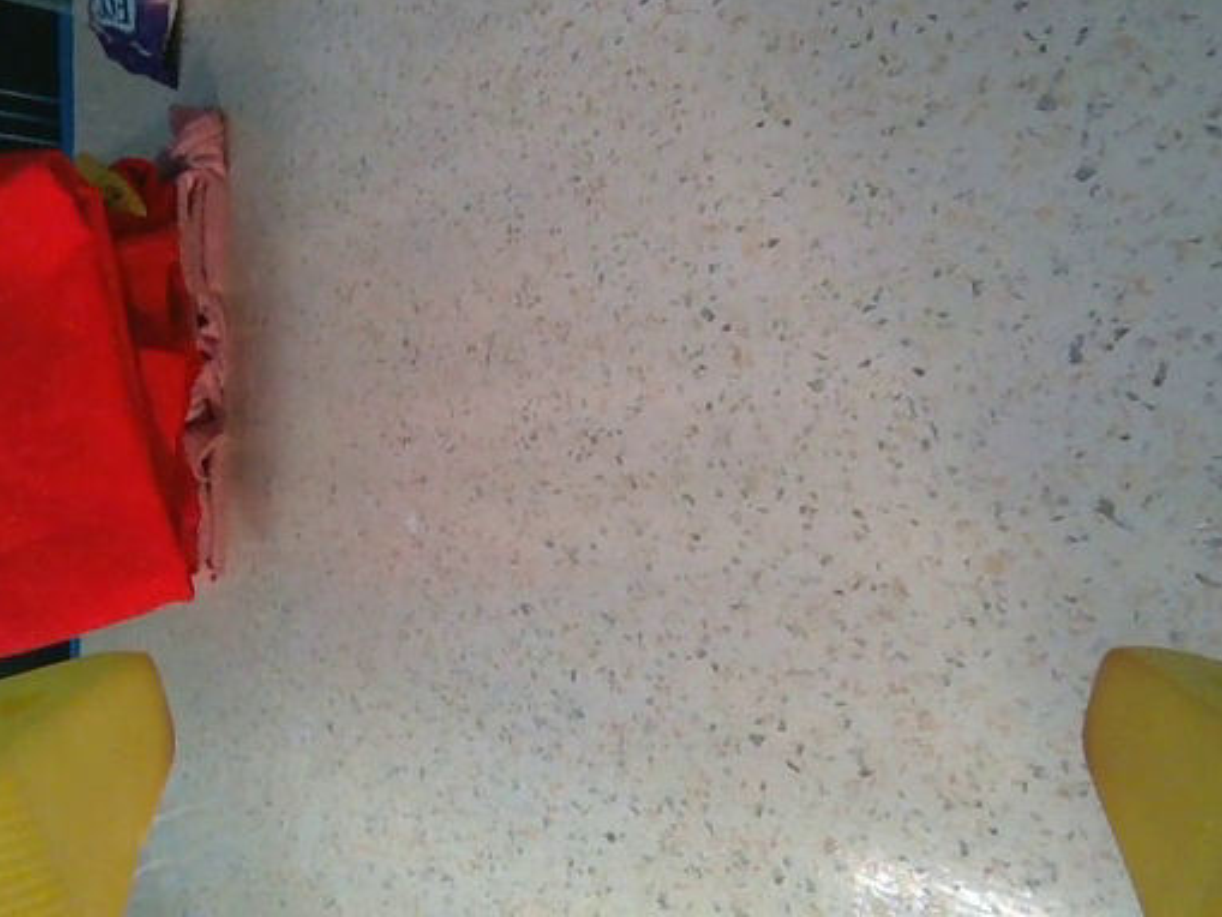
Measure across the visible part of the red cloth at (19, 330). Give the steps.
Actual size ≈ 22.2 cm
Edge pixels: (19, 154), (19, 649)
Size in the image = 649 − 154 = 495 px
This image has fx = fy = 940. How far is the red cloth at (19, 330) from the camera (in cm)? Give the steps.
Distance = focal length × actual size ÷ size in the image = 940 × 22.2 ÷ 495 = 42.2 cm
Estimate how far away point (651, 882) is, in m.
0.270
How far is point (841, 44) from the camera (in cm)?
23.1
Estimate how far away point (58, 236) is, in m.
0.400
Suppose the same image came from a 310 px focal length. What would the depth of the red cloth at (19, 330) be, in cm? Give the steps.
Distance = focal length × actual size ÷ size in the image = 310 × 22.2 ÷ 495 = 13.9 cm
